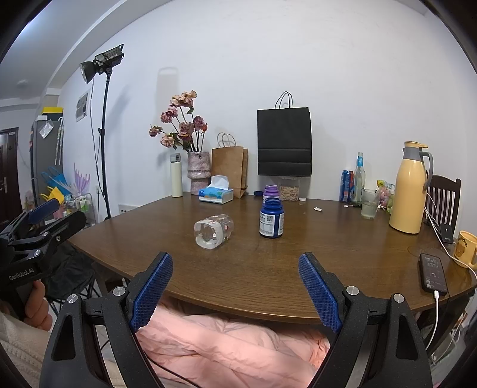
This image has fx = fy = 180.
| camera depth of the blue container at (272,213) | 44.7cm |
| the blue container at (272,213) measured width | 6.0cm |
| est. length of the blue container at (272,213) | 10.2cm |
